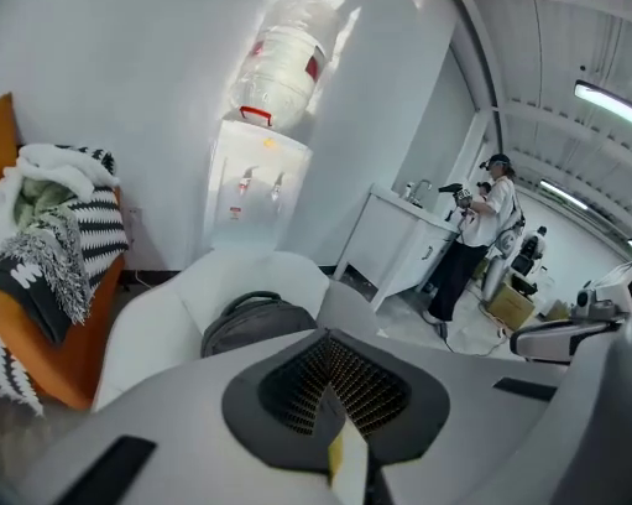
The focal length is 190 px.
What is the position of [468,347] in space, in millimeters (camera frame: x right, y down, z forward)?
(1300, 849, 1257)

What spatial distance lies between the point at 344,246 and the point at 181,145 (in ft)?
4.047

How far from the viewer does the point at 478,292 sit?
2.600 meters

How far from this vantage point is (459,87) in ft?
4.387

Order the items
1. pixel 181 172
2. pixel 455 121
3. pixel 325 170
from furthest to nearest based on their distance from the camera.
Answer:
pixel 455 121, pixel 325 170, pixel 181 172

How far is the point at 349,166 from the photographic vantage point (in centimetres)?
106.2

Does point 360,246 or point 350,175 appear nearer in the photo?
point 350,175

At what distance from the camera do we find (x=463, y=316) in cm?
172.7

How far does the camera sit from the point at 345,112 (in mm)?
840

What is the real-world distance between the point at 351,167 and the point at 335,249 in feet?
2.031

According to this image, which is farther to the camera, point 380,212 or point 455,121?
point 455,121

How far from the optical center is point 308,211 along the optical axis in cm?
109.9

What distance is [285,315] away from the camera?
446 mm

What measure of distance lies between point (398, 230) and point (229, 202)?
98.4 centimetres

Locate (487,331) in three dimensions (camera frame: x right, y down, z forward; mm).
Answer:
(1938, 941, 1589)

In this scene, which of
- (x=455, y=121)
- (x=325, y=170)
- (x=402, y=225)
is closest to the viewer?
(x=325, y=170)

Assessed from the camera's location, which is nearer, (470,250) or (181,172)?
(181,172)

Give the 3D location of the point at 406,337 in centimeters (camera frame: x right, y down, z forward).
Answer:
(62.7, 60.6, 118.4)

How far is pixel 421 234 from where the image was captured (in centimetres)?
101.8

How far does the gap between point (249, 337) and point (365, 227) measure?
1.128 m

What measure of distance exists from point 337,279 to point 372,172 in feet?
2.893

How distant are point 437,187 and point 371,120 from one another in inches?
71.24

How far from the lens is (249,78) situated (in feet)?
1.335
